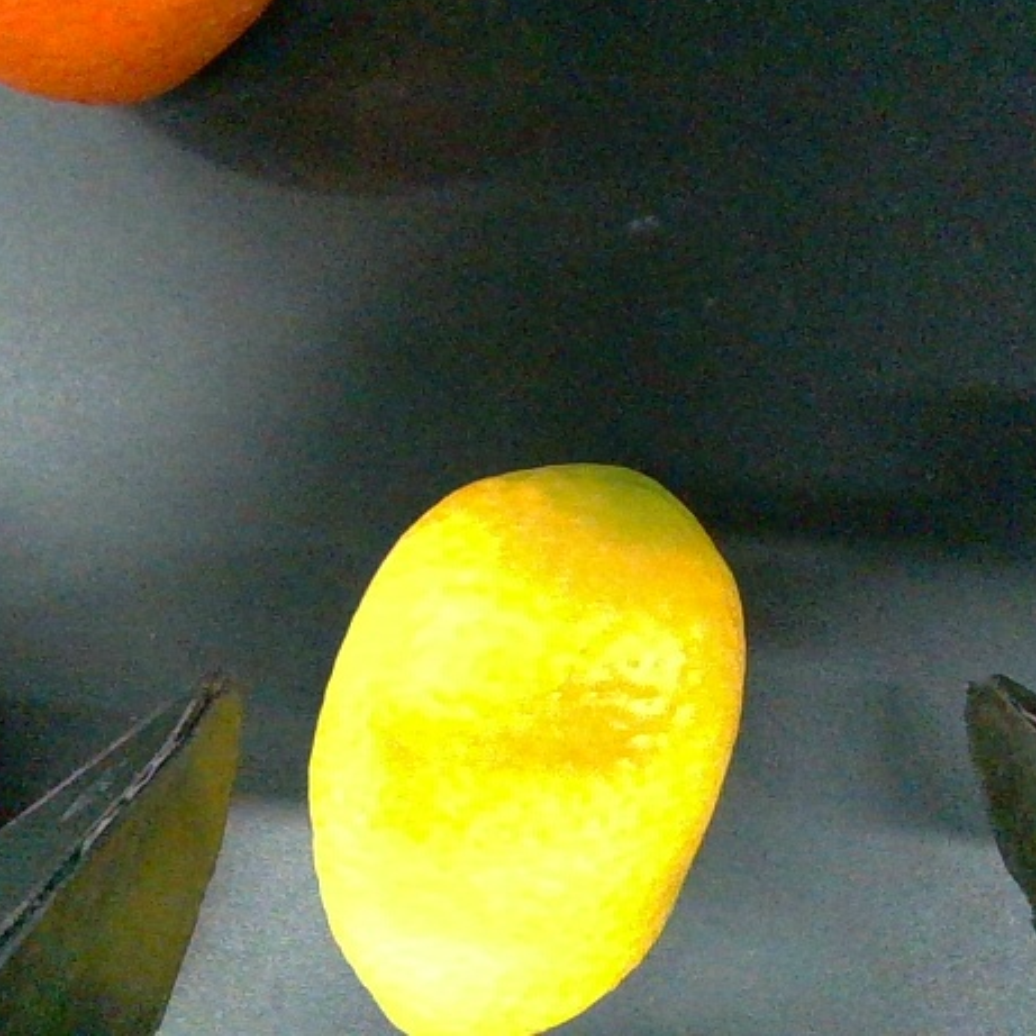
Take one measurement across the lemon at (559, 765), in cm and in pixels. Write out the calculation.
True size ≈ 5.1 cm
Edge pixels: (327, 691), (712, 814)
Size in the image = √((712 − 327)² + (814 − 691)²) = 404 px
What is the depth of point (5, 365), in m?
0.183
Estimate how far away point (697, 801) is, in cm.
10.8
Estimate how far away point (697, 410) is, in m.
0.153
